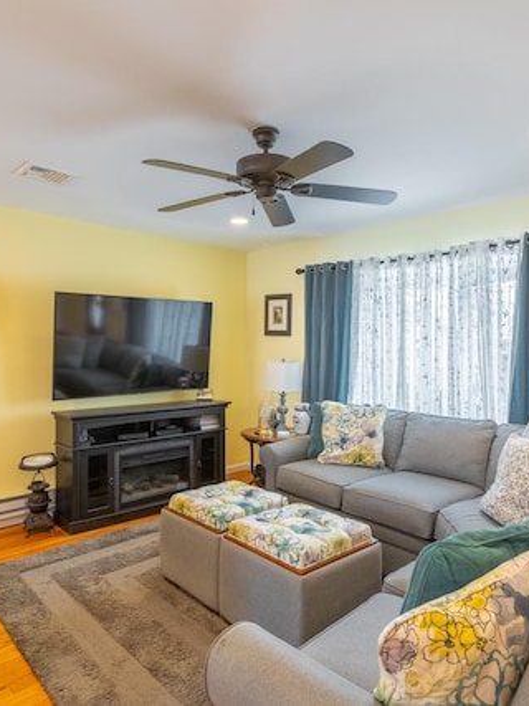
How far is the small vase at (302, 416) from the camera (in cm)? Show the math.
Endpoints: (301, 402), (302, 434)
Physical size: about 30.1 cm
Size in pixels = sqrt((302 - 301)^2 + (434 - 402)^2) = 32 px
Focal length: about 460 px
Distance = focal length * physical size / size in pixels = 460 * 30.1 / 32 = 432.7 cm
